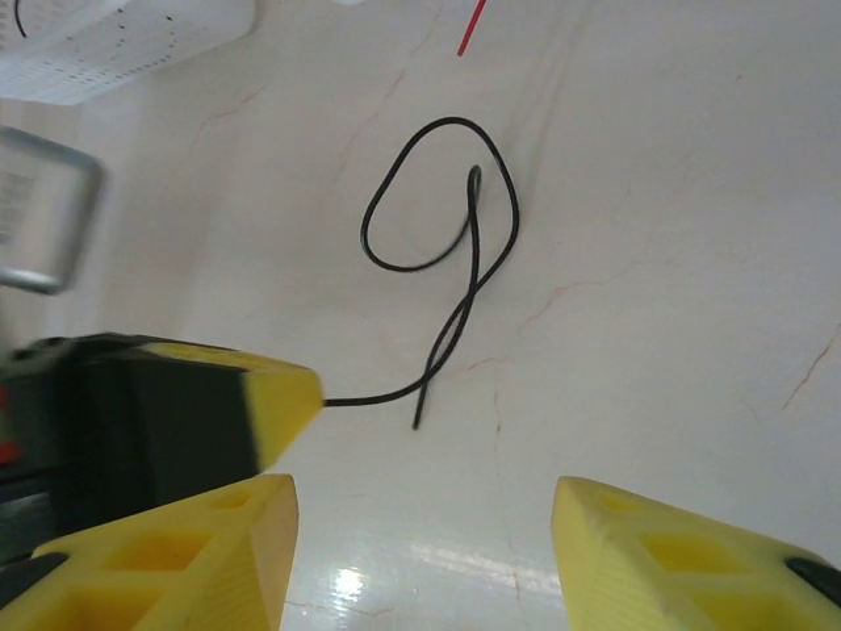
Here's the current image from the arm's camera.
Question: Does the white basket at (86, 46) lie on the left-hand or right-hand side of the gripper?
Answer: left

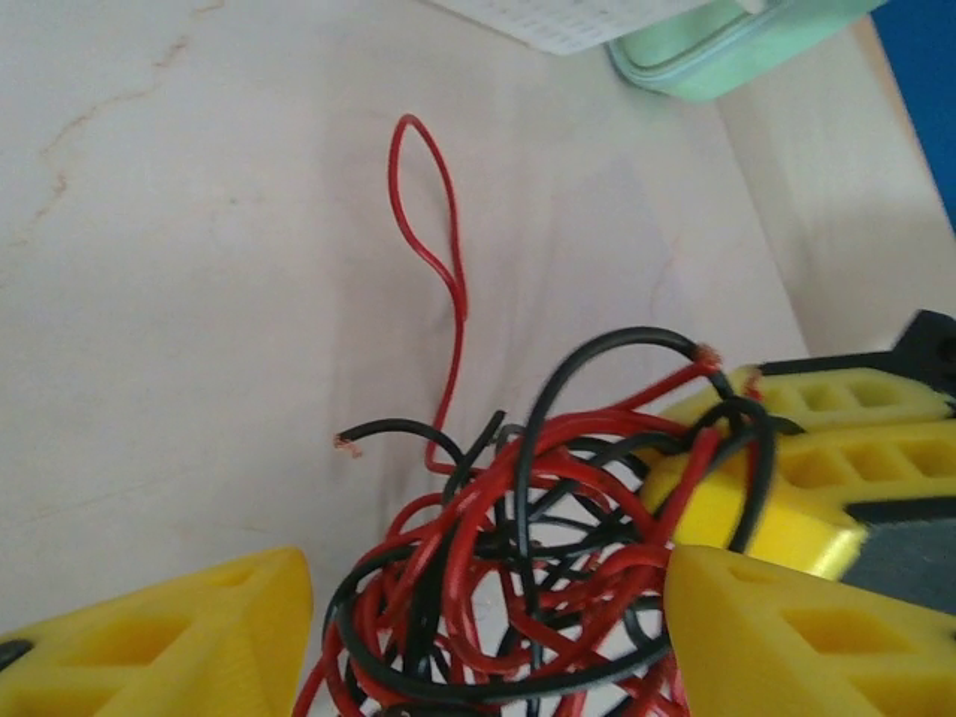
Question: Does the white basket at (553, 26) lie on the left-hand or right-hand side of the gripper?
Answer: right

